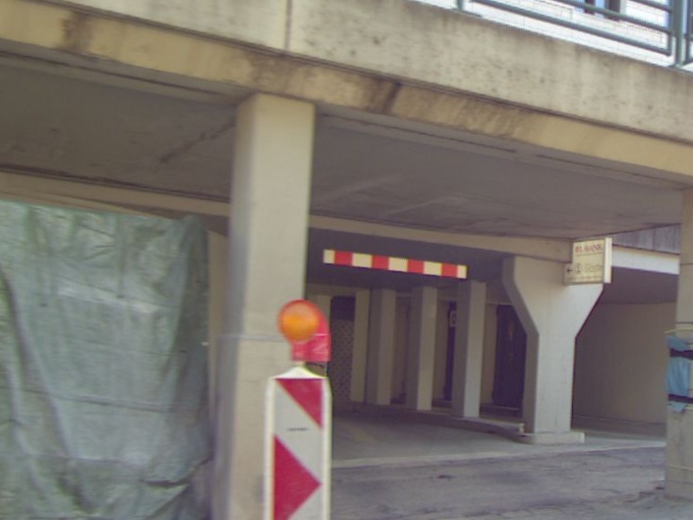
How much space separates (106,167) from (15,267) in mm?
5310

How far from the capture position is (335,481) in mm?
9397

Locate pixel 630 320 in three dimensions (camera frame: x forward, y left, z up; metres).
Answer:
(17.21, -5.20, -1.06)

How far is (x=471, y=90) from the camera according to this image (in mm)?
6327

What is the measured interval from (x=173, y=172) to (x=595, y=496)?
5.13m

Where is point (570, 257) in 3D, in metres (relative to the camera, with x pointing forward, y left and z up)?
(12.91, -3.05, 0.04)

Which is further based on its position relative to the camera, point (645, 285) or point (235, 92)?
point (645, 285)

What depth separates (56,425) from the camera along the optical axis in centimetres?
490

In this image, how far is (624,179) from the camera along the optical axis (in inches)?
345

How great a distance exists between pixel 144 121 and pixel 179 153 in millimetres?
1188

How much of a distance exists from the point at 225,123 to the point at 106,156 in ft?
7.12

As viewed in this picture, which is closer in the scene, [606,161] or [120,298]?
[120,298]

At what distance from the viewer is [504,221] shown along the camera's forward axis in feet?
38.6

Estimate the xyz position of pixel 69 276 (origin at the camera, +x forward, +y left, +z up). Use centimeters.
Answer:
(514, 141, -9)

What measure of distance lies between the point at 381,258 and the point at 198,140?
3974mm

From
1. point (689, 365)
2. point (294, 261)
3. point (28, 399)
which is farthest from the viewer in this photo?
point (689, 365)

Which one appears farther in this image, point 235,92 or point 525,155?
point 525,155

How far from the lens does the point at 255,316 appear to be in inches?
237

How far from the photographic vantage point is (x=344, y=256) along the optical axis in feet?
38.4

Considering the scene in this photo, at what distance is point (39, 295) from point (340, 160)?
4.22 m

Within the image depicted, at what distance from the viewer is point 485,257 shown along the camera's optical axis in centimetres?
1260

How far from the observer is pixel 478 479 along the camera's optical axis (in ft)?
30.4

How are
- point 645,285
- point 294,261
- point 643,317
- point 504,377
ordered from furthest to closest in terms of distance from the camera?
point 504,377, point 643,317, point 645,285, point 294,261
